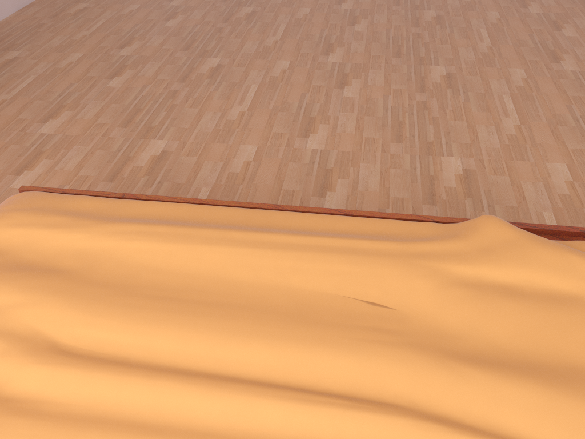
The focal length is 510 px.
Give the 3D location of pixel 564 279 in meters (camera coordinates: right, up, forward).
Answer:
(0.52, -0.11, 0.97)

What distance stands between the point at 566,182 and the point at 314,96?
1.09 meters

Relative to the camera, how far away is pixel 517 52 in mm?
2576

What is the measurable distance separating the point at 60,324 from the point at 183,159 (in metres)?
1.09

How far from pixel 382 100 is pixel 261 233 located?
1.35 metres

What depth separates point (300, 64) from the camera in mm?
2544

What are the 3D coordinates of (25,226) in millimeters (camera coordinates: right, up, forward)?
(-594, -15, 1127)

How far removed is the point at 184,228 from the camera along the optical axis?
110cm

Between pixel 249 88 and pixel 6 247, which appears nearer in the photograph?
pixel 6 247

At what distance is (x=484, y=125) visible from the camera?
204cm

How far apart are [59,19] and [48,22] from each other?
0.22ft

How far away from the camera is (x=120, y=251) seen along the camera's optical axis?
1069 mm

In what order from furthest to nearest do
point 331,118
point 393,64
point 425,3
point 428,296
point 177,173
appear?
point 425,3 > point 393,64 > point 331,118 > point 177,173 > point 428,296

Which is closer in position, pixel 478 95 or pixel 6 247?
pixel 6 247

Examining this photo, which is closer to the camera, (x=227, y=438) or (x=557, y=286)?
(x=227, y=438)

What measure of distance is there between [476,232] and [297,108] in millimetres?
1285

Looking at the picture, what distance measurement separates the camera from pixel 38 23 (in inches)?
123

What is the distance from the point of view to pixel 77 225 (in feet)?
3.68

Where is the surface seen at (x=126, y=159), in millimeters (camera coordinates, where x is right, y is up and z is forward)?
(-632, 227, 1929)

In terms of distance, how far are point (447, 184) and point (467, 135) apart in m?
0.35

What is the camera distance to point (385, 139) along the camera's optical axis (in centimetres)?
199

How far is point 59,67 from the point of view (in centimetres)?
261

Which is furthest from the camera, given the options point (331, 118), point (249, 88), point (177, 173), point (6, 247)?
point (249, 88)
